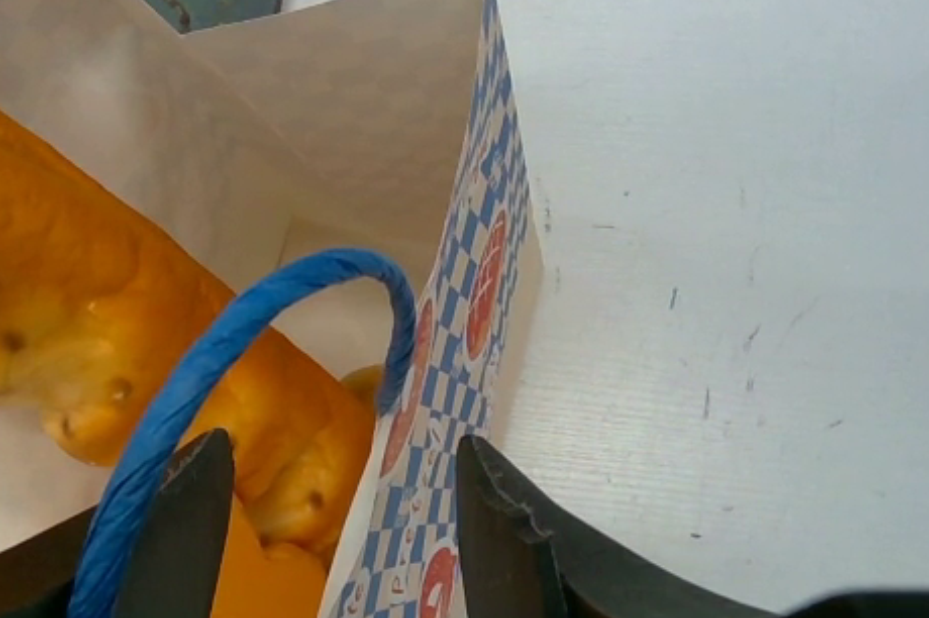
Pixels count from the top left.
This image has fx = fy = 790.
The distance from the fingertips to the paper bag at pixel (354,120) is 0.156 m.
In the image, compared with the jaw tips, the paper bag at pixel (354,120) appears higher.
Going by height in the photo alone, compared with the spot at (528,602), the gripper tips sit higher.
